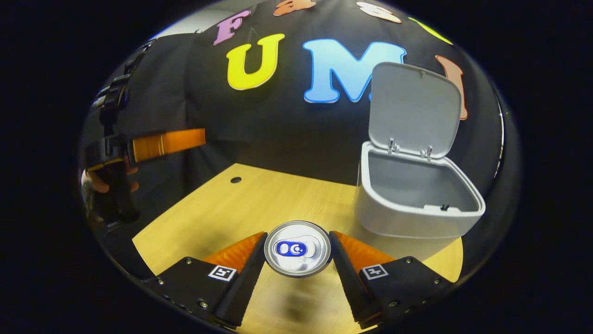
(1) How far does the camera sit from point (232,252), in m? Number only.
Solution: 0.092
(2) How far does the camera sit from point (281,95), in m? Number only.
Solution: 0.463
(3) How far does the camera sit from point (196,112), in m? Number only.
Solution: 0.574
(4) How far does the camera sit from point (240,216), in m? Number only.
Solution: 0.447
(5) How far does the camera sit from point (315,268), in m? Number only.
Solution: 0.098
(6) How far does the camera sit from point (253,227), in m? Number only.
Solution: 0.408
